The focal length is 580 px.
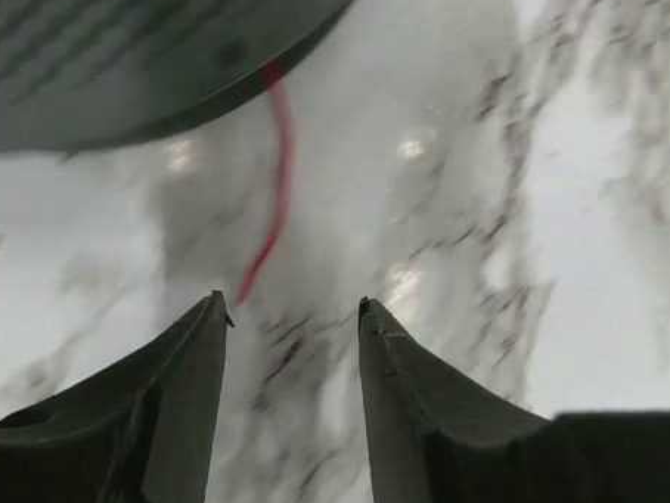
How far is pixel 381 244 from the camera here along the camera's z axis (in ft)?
0.57

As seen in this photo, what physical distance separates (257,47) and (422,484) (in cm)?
6.9

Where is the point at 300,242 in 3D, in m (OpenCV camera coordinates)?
(-0.010, -0.003, 0.171)

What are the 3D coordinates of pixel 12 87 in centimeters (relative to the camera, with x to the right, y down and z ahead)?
(-5.0, -2.5, 8.7)

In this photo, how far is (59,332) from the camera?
0.542 feet

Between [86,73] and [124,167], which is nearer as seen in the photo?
[86,73]

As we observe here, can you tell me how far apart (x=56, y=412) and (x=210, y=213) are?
94 millimetres

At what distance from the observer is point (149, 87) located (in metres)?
0.09

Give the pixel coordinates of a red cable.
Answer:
[285,185]

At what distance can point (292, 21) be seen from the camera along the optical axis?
9.2 cm

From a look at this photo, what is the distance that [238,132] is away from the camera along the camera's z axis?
16.3 centimetres

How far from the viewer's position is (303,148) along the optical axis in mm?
166

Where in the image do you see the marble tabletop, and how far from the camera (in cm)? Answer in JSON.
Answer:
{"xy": [551, 177], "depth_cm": 18.0}

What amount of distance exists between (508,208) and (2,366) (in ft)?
0.52

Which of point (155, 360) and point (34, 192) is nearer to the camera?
point (155, 360)

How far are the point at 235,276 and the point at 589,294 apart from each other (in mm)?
113

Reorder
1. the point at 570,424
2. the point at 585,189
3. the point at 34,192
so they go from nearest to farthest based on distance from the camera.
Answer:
the point at 570,424, the point at 34,192, the point at 585,189

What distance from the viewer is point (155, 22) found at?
0.09 m

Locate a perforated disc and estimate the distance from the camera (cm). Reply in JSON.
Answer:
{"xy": [65, 16], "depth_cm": 8.6}

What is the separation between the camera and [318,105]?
0.17 metres
